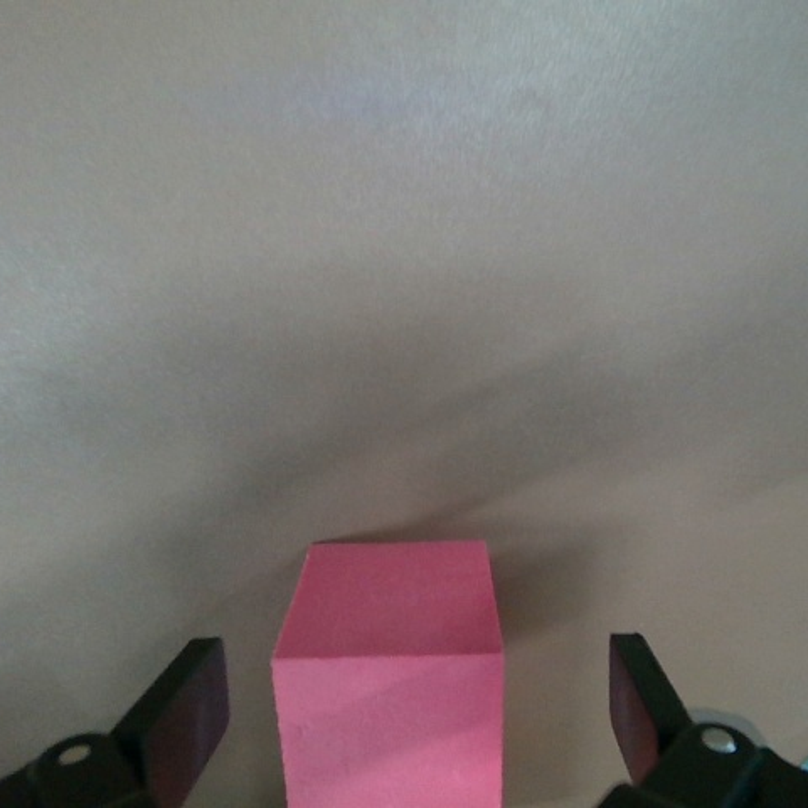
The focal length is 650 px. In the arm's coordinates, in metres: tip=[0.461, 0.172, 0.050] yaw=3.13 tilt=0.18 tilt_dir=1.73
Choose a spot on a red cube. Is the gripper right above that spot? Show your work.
Red cube: at (393, 682)
Spot straight below the gripper: (419, 614)
Gap right in the image: about -0.007 m
Gap up in the image: about -0.011 m
Image right, in the arm's axes = (cos(yaw), sin(yaw)) = (cos(3.13), sin(3.13)) = (-1.000, 0.012)
Image up, in the arm's axes = (-sin(yaw), cos(yaw)) = (-0.012, -1.000)
Move = gap right * image right + gap up * image up = -0.007 * (-1.000, 0.012) + (-0.011) * (-0.012, -1.000) = (0.007, 0.011) m
Goal = tip + move = (0.461, 0.172) + (0.007, 0.011) = (0.468, 0.183) m
Length of the move = sqrt(0.007^2 + 0.011^2) = 0.013 m
Lined up (within 0.02 m)? 0.013 < 0.02, so yes
